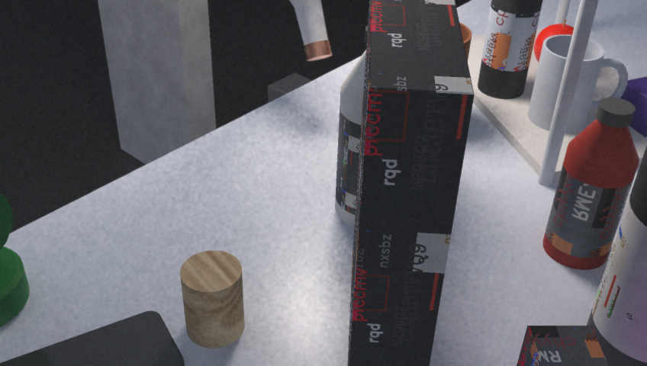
Camera distance of the cylinder @ <213, 298> in centimeters? -> 59.6 cm
Which is nearer to us in this shot, the bottle @ <593, 188> or the surface at <543, 18>? -> The bottle @ <593, 188>
is the mug @ <585, 85> closer than 130 cm to the camera
(yes/no) -> Yes
Is the surface at <523, 78> farther from the camera than the surface at <17, 293>, or is it the other way around? -> The surface at <523, 78>
how far between the surface at <523, 78> and the bottle @ <593, 188>
[centimeters] -> 31.7 cm
Is it more than 600 cm from the camera to the surface at <62, 19>? (yes/no) -> No
